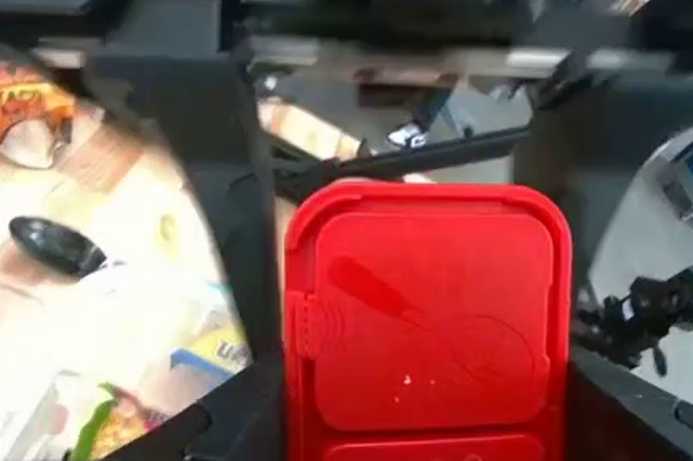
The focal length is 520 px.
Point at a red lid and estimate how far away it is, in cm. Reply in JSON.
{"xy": [422, 311], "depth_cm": 8.6}
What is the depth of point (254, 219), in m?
0.113
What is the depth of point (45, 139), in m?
0.409
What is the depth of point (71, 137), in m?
0.425
